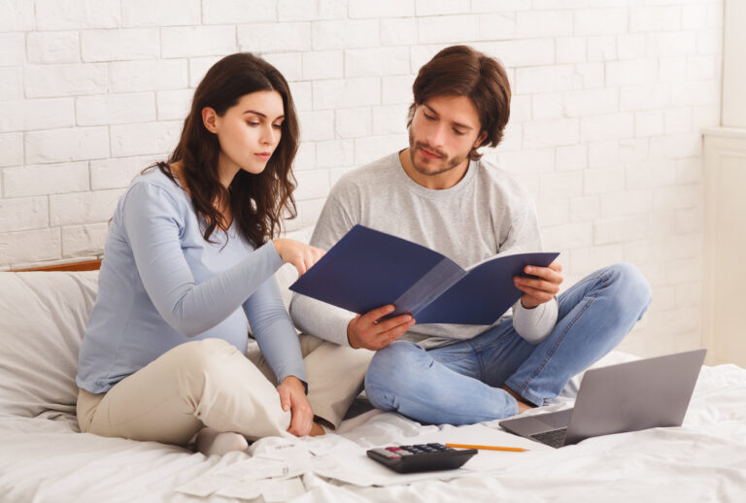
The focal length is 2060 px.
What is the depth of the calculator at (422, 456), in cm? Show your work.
Edge pixels: (368, 457), (477, 450)
True span parallel to the image plane: about 23.6 cm
Span in the image = sqrt((477 - 368)^2 + (457 - 450)^2) = 109 px
Distance = focal length * true span / span in the image = 2060 * 23.6 / 109 = 446.0 cm
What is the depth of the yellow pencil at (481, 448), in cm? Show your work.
Edge pixels: (445, 445), (527, 450)
True span parallel to the image plane: about 18.3 cm
Span in the image = sqrt((527 - 445)^2 + (450 - 445)^2) = 82 px
Distance = focal length * true span / span in the image = 2060 * 18.3 / 82 = 459.7 cm
